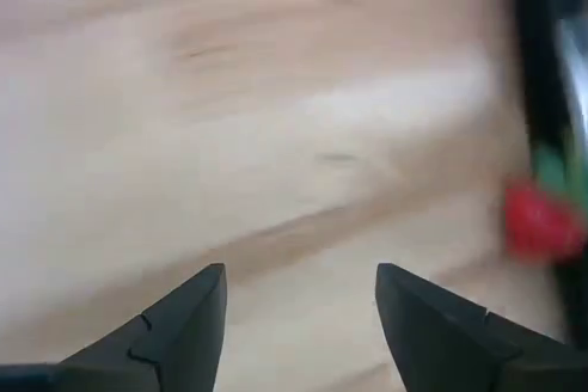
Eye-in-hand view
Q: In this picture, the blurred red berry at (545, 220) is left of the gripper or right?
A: Going by the photo, right.
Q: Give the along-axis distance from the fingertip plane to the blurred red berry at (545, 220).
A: Approx. 0.067m.
